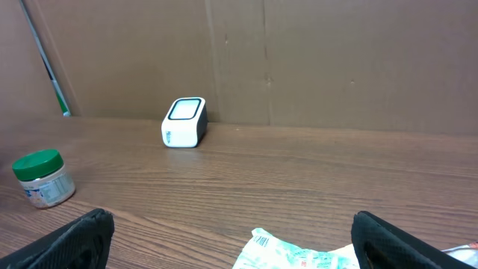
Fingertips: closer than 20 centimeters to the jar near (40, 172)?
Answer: no
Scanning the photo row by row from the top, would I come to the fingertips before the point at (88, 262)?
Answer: yes
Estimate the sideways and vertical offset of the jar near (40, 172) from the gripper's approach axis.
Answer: left 32.4 centimeters / down 15.0 centimeters
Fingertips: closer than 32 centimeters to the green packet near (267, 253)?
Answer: yes
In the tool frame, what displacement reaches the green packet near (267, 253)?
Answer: right 3.4 centimeters / down 16.2 centimeters / forward 11.8 centimeters
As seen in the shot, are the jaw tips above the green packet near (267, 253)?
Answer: yes
